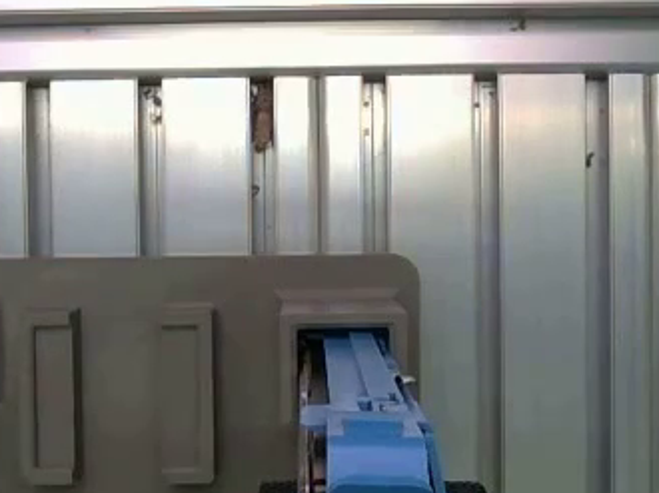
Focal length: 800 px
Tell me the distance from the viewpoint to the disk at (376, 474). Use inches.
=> 5.0
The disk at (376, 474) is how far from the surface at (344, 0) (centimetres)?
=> 19.5
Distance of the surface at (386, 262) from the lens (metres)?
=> 0.277
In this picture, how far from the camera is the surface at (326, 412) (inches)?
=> 6.2
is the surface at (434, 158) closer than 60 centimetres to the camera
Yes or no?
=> yes
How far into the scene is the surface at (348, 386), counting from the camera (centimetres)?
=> 18.0
